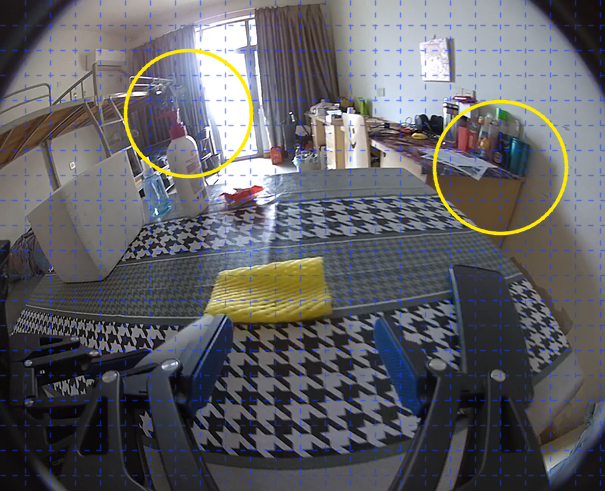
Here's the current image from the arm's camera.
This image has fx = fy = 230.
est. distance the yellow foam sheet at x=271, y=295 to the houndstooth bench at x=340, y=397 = 102 mm.
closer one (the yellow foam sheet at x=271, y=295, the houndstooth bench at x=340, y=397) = The houndstooth bench.
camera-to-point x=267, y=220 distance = 324 mm.
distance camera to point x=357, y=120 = 858 mm.
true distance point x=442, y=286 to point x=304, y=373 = 157 mm.
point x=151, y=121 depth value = 2654 mm.
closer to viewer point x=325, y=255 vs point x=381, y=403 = Point x=381, y=403.
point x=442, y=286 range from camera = 200 mm.
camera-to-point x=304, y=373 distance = 150 mm.
